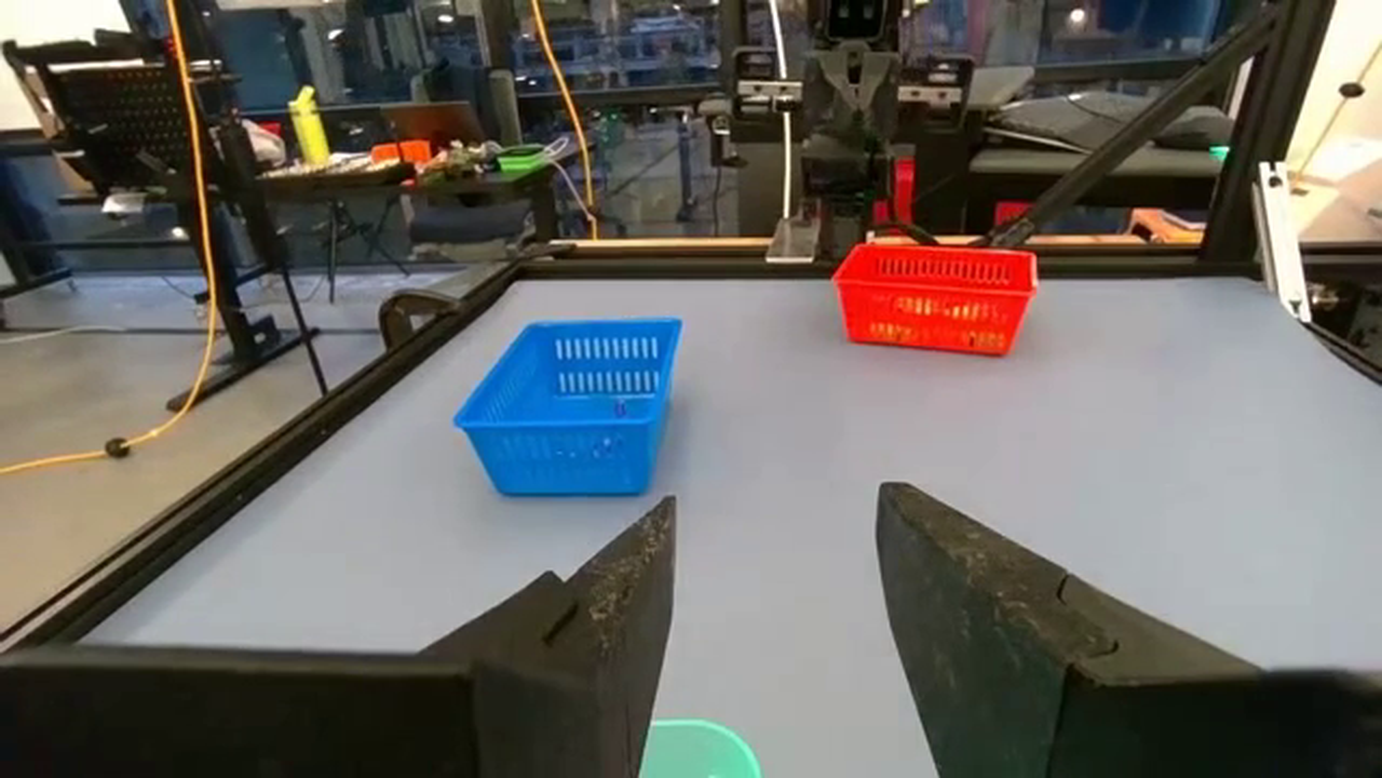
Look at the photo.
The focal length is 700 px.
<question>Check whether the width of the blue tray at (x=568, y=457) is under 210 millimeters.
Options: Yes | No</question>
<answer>Yes</answer>
